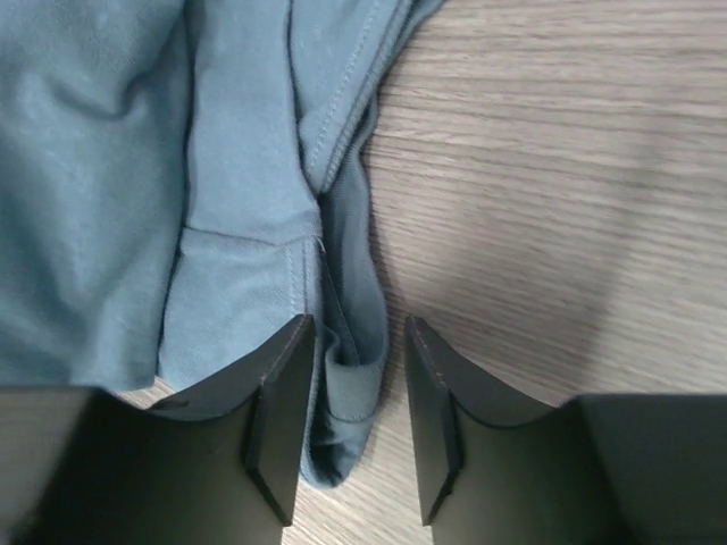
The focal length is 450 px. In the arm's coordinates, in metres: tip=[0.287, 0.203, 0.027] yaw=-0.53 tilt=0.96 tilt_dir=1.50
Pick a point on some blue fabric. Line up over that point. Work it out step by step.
Blue fabric: pixel (185, 192)
Where the gripper would land: (364, 323)
Offset right in the image ≈ -0.084 m
Offset up in the image ≈ 0.049 m
Image right, in the arm's axes = (cos(yaw), sin(yaw)) = (cos(-0.53), sin(-0.53)) = (0.863, -0.506)
Image up, in the arm's axes = (-sin(yaw), cos(yaw)) = (0.506, 0.863)
Move = offset right · image right + offset up · image up = -0.084 · (0.863, -0.506) + 0.049 · (0.506, 0.863) = (-0.048, 0.085) m
Target = tip + move = (0.287, 0.203) + (-0.048, 0.085) = (0.239, 0.288) m
Distance to move = √((-0.048)² + 0.085²) = 0.098 m
Already lined up (within 0.02 m)? 0.098 ≥ 0.02, so no
